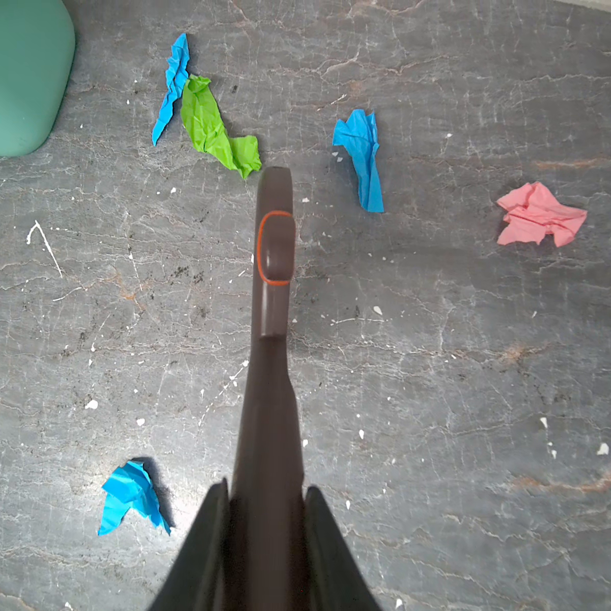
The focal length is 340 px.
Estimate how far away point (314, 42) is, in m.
0.365
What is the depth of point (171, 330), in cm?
33.5
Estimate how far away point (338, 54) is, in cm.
36.0
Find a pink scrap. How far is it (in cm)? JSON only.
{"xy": [535, 217], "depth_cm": 30.2}
